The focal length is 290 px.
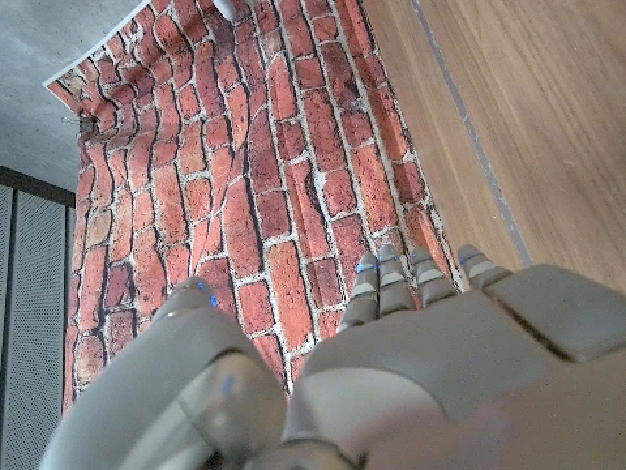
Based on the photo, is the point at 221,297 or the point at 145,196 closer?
the point at 221,297

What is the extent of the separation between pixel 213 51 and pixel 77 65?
446 mm

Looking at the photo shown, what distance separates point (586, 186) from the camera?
0.494 ft

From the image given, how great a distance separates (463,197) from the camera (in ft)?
1.191

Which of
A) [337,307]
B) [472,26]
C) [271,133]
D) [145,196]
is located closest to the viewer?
[472,26]

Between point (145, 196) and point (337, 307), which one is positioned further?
point (145, 196)

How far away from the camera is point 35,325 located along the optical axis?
4.051 feet

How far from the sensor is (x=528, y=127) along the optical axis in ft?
0.622

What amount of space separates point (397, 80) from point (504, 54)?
40.3 centimetres

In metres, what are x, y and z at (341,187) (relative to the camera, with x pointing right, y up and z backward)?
(0.060, 0.088, -0.585)

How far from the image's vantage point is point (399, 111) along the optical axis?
0.619 m

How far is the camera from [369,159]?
1.927ft

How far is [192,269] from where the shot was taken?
0.655 m

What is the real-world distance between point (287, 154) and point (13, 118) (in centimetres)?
112.6

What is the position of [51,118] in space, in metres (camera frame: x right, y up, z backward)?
(-0.918, 0.380, -1.165)

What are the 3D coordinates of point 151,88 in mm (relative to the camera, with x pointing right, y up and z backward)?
(-459, 390, -915)

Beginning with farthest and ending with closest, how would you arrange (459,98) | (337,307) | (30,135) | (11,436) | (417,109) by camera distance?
(30,135)
(11,436)
(337,307)
(417,109)
(459,98)

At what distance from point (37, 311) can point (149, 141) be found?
91.6cm

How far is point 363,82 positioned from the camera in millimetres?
660

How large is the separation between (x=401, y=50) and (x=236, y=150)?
419 millimetres

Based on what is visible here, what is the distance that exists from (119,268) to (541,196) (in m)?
0.798

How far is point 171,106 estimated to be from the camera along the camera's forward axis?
2.836 ft

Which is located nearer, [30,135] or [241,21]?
[241,21]
